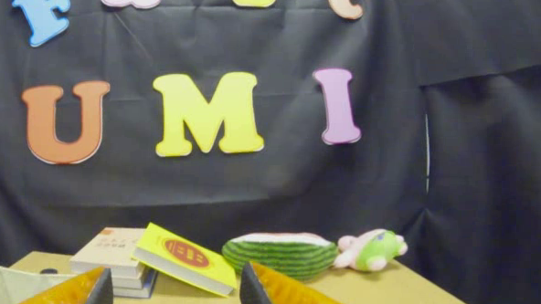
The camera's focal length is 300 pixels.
Need depth of the tilted yellow book @ (185, 258) from the camera.
=> 638 millimetres
Work out how far the point at (334, 33) is from the camera's viewpoint.
=> 1073 millimetres
Which sits closer to the camera, the point at (216, 152) or the watermelon-slice plush @ (281, 254), in this frame?
=> The watermelon-slice plush @ (281, 254)
Estimate the camera's range to the point at (167, 203).
=> 906 millimetres
what is distance of the point at (108, 186) to the camera
=> 862 millimetres
how far is it the tilted yellow book @ (185, 258) to the watermelon-slice plush @ (281, 254)
=> 226 millimetres
How far into the scene is the point at (26, 154), counting from the camera?
=> 787 millimetres
